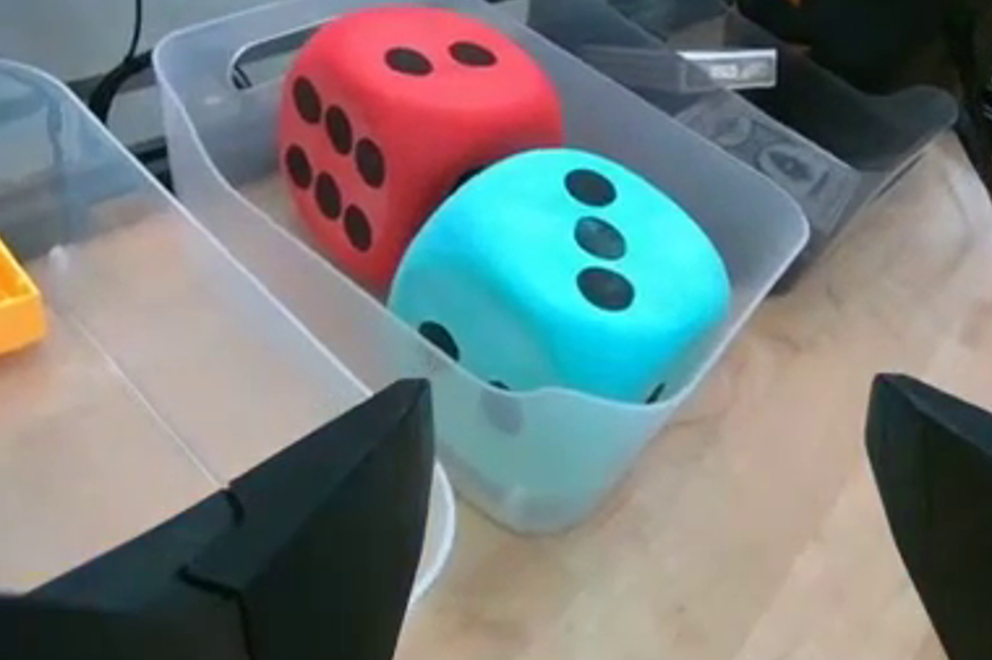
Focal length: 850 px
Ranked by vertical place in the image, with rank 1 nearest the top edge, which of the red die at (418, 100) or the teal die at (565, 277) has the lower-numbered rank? the red die
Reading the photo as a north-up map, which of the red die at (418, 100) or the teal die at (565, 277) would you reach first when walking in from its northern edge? the red die
